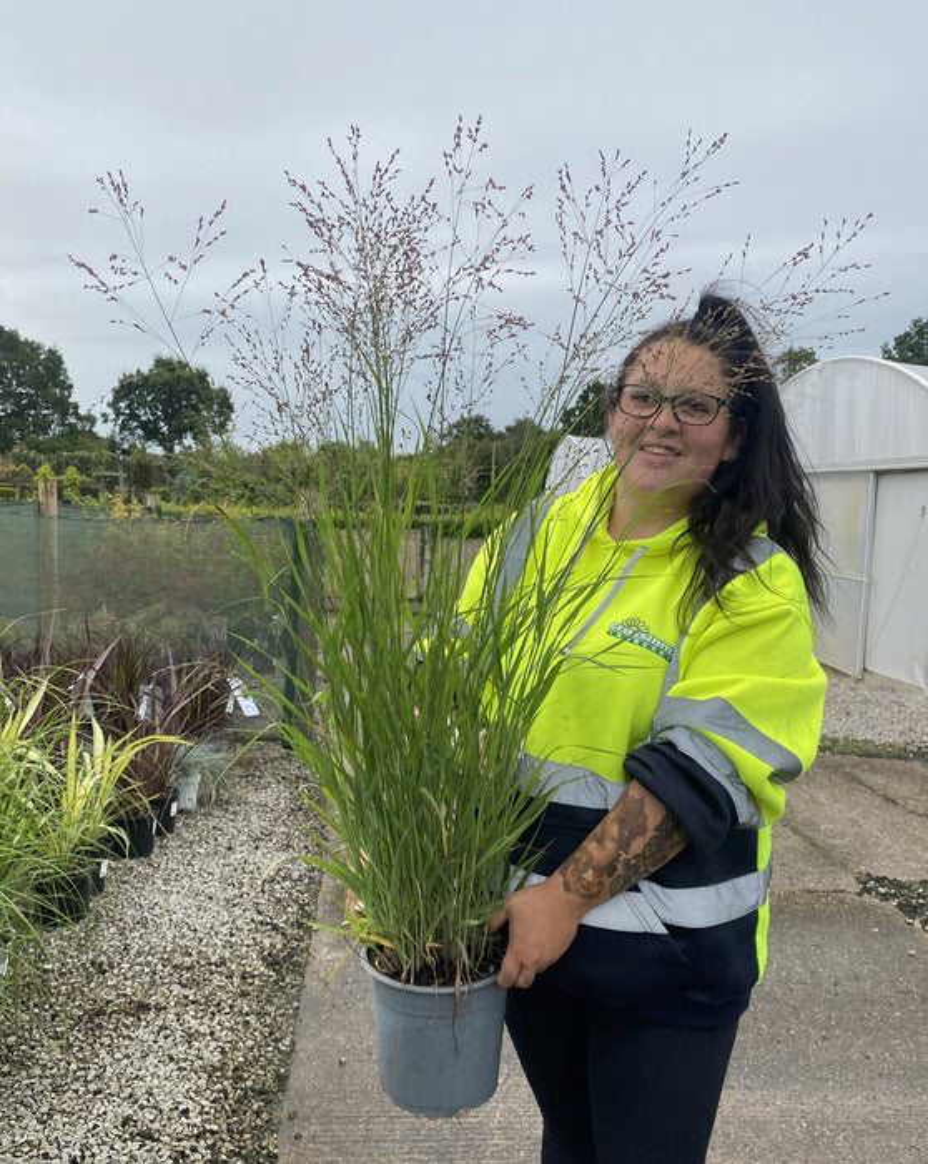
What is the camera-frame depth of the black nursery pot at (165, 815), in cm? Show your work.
Opposite edges: (162, 794), (168, 834)
Physical size parallel to the image plane ≈ 17.6 cm
Size in the image = √((168 − 162)² + (834 − 794)²) = 40 px
Focal length ≈ 860 px
Distance = focal length × physical size / size in the image = 860 × 17.6 / 40 = 378.4 cm
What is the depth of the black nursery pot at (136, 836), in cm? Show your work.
Opposite edges: (134, 815), (133, 859)
Physical size parallel to the image plane ≈ 17.6 cm
Size in the image = √((134 − 133)² + (859 − 815)²) = 44 px
Distance = focal length × physical size / size in the image = 860 × 17.6 / 44 = 344.0 cm
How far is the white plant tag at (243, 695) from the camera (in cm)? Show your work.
Opposite edges: (228, 678), (258, 716)
Physical size parallel to the image plane ≈ 24.2 cm
Size in the image = √((258 − 228)² + (716 − 678)²) = 48 px
Distance = focal length × physical size / size in the image = 860 × 24.2 / 48 = 433.6 cm
